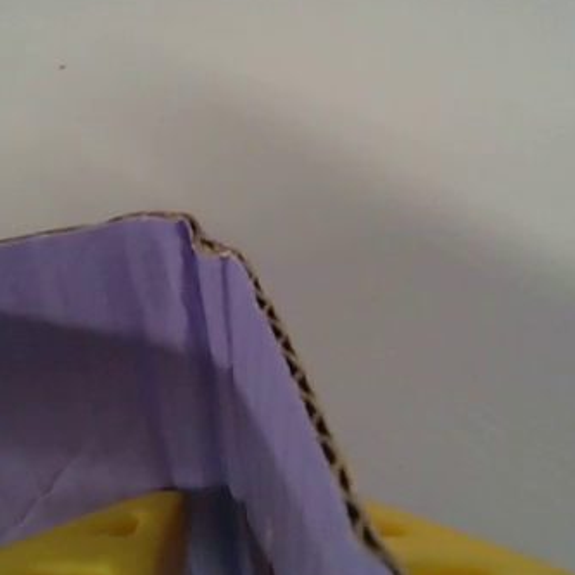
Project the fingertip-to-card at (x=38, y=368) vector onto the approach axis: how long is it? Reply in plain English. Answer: The card at (x=38, y=368) is 1.0 centimetres ahead.
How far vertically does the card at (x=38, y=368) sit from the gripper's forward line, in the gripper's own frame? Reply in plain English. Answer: The card at (x=38, y=368) is 1.8 centimetres up.
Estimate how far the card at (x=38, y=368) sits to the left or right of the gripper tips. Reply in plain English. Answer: Approximately 3.1 centimetres left.
